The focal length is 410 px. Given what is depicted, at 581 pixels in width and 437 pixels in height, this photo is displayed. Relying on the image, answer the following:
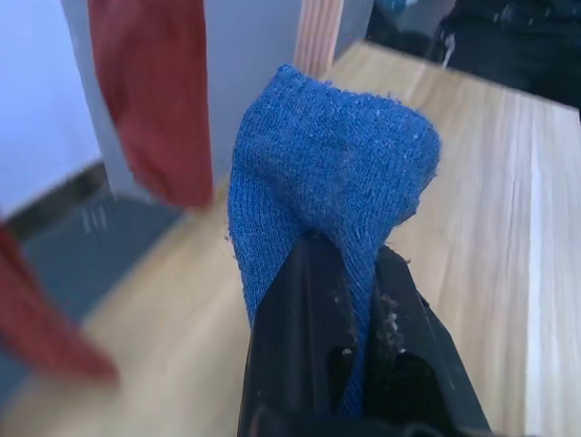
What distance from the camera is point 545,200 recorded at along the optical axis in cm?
31.1

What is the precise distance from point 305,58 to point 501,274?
1.094 feet

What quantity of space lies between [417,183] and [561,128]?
390 millimetres

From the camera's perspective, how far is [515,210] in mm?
304

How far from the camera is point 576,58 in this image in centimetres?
89.4

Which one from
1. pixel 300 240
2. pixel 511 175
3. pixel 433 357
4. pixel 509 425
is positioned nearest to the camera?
pixel 433 357

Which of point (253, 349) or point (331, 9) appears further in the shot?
point (331, 9)

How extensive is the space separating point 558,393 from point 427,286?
8.7cm

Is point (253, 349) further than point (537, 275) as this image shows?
No

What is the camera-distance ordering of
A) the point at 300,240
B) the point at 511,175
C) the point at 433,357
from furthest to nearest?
the point at 511,175 > the point at 300,240 > the point at 433,357

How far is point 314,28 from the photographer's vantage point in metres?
0.447

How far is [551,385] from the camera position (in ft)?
0.685

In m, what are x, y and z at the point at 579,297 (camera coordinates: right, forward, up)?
(0.174, 0.244, -0.048)

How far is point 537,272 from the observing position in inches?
10.25

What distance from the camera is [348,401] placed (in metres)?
0.067

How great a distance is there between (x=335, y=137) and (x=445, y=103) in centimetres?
40.1

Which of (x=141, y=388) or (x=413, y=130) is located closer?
(x=413, y=130)

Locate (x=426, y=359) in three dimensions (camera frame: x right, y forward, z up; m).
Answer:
(0.020, 0.060, -0.021)

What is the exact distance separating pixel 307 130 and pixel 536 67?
3.402 feet

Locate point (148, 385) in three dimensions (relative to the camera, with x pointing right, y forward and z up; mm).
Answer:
(-75, 219, -87)

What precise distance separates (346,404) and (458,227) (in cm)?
25.7

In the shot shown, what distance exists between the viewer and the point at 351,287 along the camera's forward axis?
74 mm

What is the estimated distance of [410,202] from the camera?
79 mm
